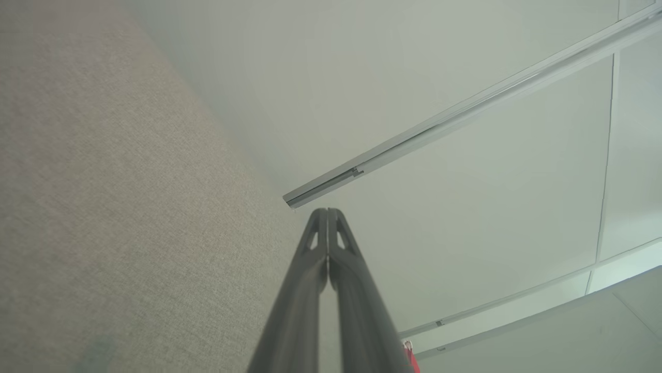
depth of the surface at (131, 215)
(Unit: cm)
18.5 centimeters or so.
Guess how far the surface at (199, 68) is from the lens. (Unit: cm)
About 58.9 centimeters from the camera.
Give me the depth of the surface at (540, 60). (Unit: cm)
Roughly 62.9 centimeters from the viewpoint.
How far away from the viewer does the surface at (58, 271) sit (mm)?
I'd estimate 134 millimeters.
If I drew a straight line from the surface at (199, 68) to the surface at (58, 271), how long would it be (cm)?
They're about 59.0 centimeters apart.
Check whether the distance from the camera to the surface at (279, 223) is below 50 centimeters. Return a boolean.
True
